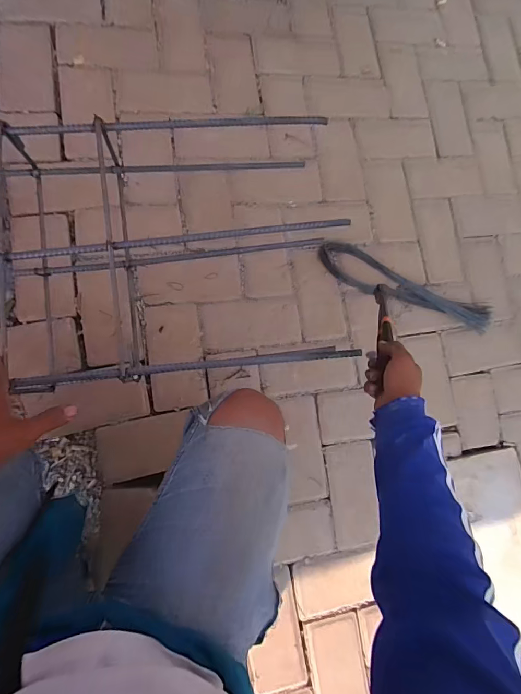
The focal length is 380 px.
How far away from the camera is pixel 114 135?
80.0 cm

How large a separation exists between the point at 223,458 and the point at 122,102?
2.600 feet

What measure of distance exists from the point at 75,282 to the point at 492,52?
1.20 metres

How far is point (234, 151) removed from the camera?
850 millimetres

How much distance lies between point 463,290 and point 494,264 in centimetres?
11.9

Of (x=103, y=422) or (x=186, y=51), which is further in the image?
(x=186, y=51)

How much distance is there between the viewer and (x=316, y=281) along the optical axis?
83.8cm

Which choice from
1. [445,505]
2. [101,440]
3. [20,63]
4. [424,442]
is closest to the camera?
[445,505]

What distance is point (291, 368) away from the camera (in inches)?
31.61

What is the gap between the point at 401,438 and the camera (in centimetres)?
46.7

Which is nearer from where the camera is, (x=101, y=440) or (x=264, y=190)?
(x=101, y=440)

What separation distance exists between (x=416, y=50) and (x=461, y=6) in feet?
0.71

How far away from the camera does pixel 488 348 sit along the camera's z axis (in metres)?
0.90

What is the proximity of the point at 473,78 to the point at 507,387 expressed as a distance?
793 mm

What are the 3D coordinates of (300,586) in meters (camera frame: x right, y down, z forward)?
(0.078, 0.468, 0.751)

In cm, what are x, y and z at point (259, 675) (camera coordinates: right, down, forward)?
(-0.2, 60.2, 70.3)

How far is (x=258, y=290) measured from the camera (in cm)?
82.3

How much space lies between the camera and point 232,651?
0.43 m

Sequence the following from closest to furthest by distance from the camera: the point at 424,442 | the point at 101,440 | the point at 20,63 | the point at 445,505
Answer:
the point at 445,505, the point at 424,442, the point at 101,440, the point at 20,63

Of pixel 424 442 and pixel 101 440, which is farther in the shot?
pixel 101 440

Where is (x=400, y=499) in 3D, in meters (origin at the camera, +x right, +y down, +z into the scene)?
(0.157, 0.171, 0.431)

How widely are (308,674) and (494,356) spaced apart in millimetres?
771

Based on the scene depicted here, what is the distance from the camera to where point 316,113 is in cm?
89.8
